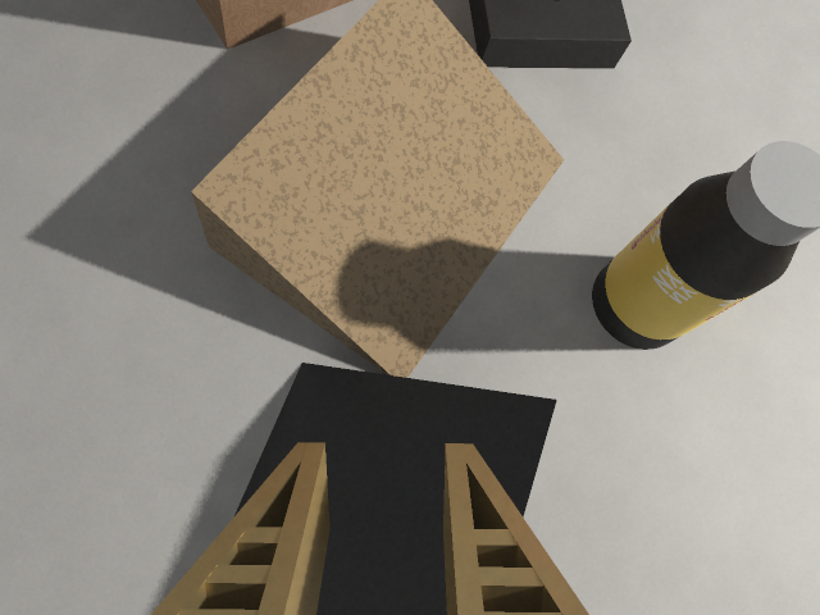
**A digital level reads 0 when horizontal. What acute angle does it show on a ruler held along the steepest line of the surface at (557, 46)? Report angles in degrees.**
90 deg

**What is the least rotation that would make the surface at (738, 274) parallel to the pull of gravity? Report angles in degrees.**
23 deg

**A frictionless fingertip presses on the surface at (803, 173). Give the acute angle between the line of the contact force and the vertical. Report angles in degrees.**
0 deg

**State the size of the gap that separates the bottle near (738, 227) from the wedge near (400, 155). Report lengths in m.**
0.04 m

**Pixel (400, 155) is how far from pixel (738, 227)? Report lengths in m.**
0.13 m

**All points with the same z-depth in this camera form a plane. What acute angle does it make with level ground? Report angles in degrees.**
21 deg

